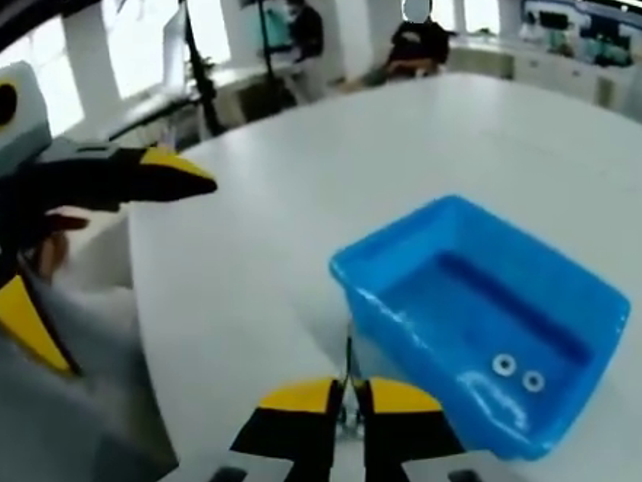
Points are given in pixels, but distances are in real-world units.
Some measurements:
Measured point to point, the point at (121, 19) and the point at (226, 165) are 3.878 m apart.
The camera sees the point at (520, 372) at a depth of 0.155 m.
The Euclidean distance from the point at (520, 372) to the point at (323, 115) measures 0.631 m.
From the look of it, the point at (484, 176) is 0.347 m from the camera.
